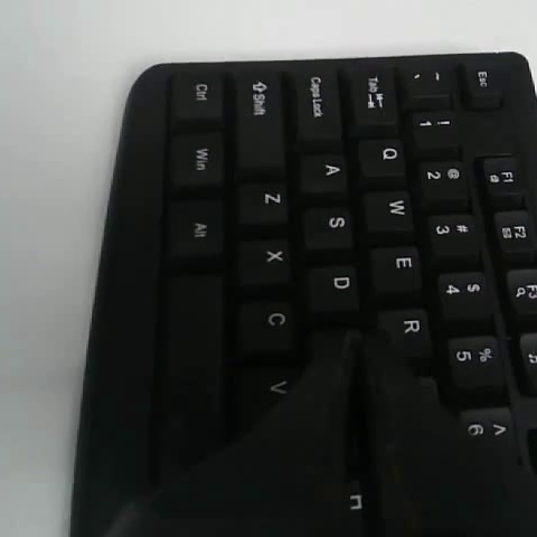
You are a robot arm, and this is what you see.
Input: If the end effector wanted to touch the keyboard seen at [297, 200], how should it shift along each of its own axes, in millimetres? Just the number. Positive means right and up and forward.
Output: [-17, 28, 62]
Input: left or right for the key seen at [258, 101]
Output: left
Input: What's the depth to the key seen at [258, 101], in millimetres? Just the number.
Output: 179
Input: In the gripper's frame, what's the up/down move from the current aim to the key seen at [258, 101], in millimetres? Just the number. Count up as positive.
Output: 55
